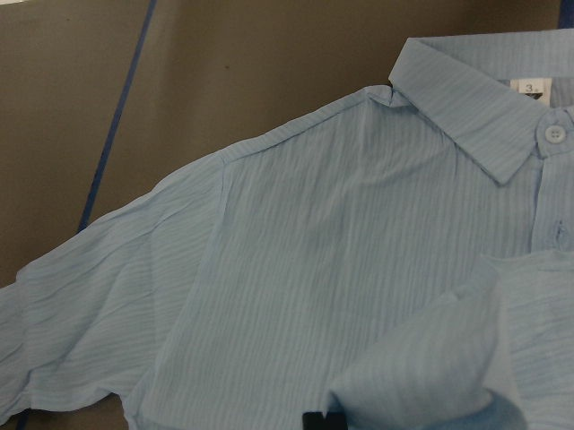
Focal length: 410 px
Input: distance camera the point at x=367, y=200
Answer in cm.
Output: 30.9cm
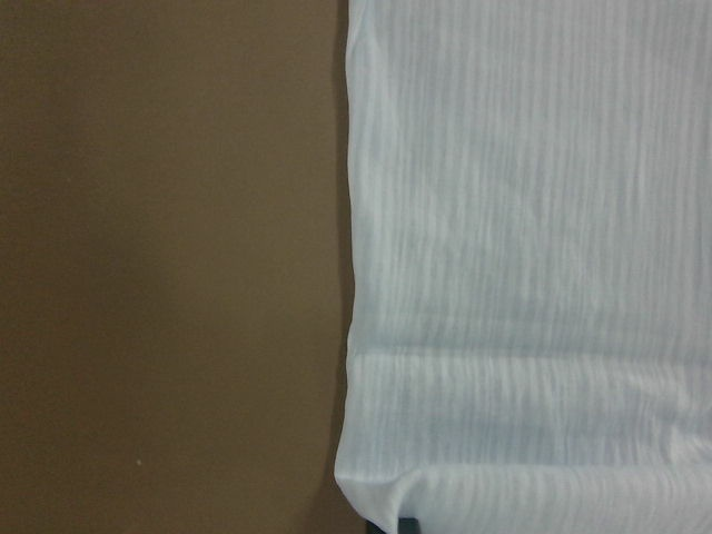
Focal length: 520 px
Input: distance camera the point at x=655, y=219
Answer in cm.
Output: 20.4cm
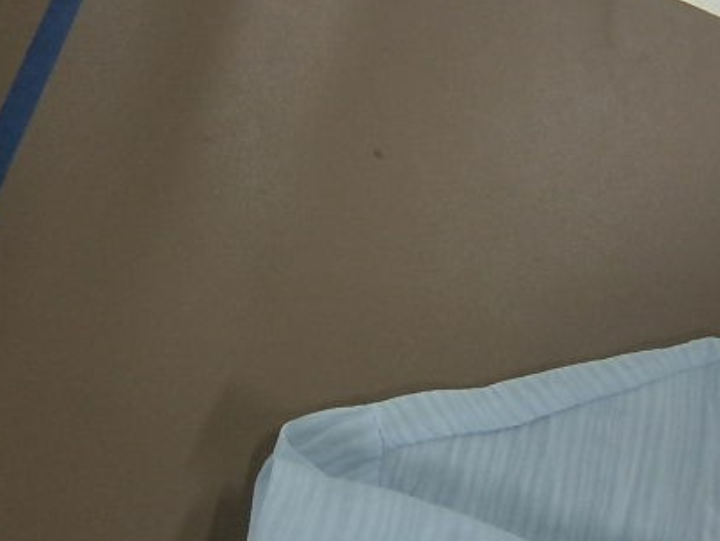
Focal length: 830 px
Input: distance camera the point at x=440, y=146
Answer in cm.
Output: 30.6cm
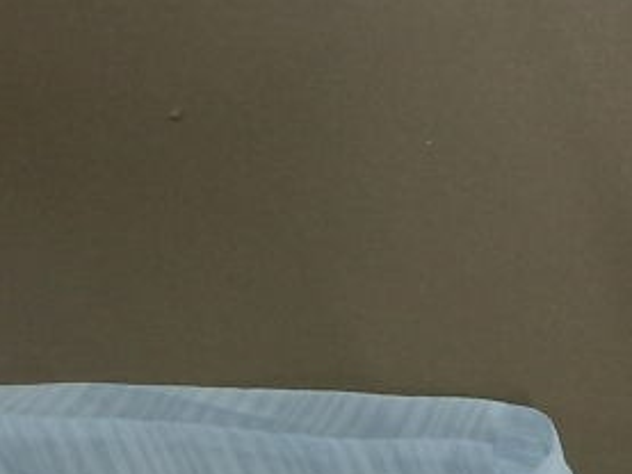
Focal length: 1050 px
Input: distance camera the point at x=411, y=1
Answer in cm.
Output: 30.1cm
